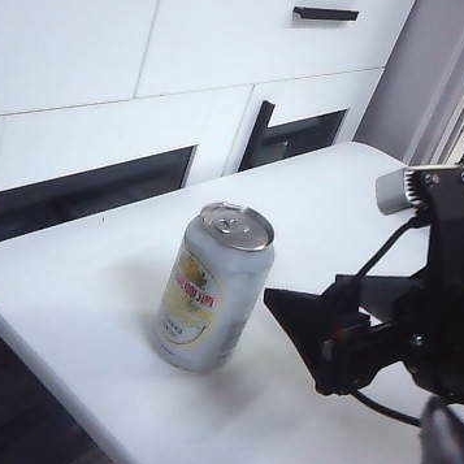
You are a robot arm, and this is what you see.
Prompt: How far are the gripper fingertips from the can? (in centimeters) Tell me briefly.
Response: It measures 29.4 centimetres.

